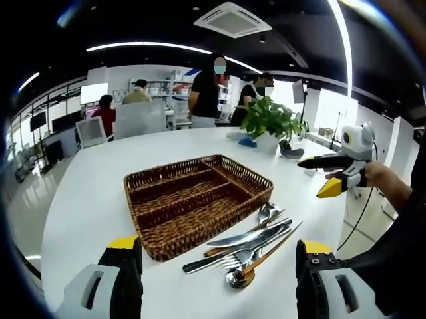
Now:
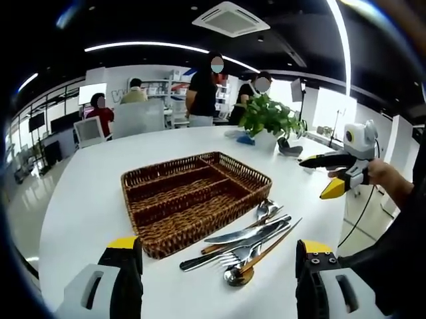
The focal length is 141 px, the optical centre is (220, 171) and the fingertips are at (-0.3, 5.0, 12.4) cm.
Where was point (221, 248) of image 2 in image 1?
[224, 251]
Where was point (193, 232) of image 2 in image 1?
[196, 235]
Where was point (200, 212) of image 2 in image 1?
[202, 216]
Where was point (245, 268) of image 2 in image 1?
[247, 270]
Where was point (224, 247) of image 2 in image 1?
[226, 250]
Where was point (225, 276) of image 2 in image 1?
[227, 278]
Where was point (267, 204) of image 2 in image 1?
[269, 207]
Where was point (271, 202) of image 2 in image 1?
[272, 205]
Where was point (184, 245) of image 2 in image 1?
[186, 248]
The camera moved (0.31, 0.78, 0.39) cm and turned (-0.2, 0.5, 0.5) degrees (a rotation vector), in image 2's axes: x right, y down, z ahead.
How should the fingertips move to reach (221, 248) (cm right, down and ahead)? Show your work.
Match in image 1: (224, 251)
Lens distortion: too large to triangulate
Depth by eye ≈ 22.6 cm
Right of the camera ≈ 0.2 cm
Down from the camera ≈ 13.7 cm
Offset = (right, down, depth) - fingertips = (0.2, 13.7, 22.6) - (-0.3, 5.0, 12.4) = (0.5, 8.7, 10.2) cm
Would closing now pinch that exact spot? no
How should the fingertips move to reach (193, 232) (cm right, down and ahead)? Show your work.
Match in image 1: (196, 235)
Lens distortion: small
With the camera's turn undone = (196, 235) rotated by (0.2, -0.5, -0.5) degrees = (195, 235)
Parallax in y = 235 - 232 = 3 px, too small to triangulate
Depth by eye ≈ 21.7 cm
Right of the camera ≈ -4.6 cm
Down from the camera ≈ 10.1 cm
Offset = (right, down, depth) - fingertips = (-4.6, 10.1, 21.7) - (-0.3, 5.0, 12.4) = (-4.3, 5.1, 9.3) cm
Would closing now pinch that exact spot? no
